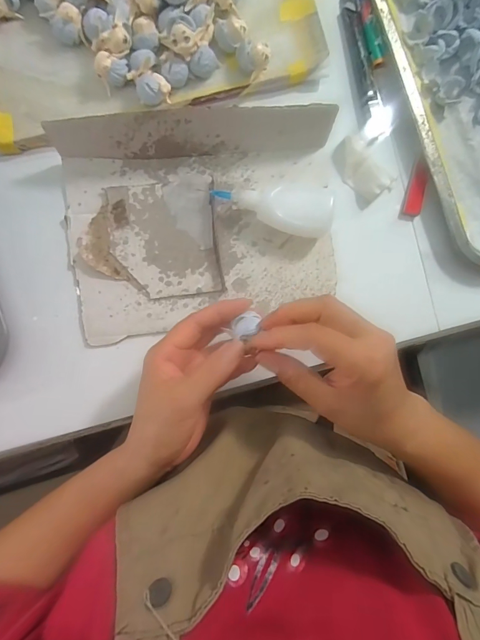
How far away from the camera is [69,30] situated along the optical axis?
0.991 feet

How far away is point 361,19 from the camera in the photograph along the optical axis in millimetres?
339

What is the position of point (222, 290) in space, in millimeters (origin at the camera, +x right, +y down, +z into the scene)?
(-16, -27, 329)

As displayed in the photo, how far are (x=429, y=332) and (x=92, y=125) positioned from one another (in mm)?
349

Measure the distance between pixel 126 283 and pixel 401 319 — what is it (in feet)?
0.87

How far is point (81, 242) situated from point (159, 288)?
0.08 metres

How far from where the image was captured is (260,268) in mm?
337

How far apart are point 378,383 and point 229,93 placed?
10.90 inches

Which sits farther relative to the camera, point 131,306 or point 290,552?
point 131,306

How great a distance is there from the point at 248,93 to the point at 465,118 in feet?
0.68

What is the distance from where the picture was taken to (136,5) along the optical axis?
0.30 meters

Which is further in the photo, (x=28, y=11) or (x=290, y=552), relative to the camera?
(x=28, y=11)

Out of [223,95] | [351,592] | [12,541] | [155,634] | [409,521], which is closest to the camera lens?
[155,634]

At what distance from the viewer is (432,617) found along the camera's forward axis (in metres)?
0.19

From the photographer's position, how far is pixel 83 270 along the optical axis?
0.32 metres

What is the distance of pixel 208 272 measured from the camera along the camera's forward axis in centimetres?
32.7

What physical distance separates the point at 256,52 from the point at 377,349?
0.27 metres

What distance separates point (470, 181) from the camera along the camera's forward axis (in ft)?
1.16

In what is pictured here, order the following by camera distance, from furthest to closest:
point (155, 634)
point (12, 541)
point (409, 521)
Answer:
point (12, 541) → point (409, 521) → point (155, 634)

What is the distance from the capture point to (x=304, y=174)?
338 mm

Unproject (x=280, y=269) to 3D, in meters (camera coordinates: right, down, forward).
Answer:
(0.037, -0.047, 0.339)

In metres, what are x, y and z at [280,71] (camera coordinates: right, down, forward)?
(0.036, -0.225, 0.329)

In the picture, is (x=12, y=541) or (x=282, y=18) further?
(x=282, y=18)
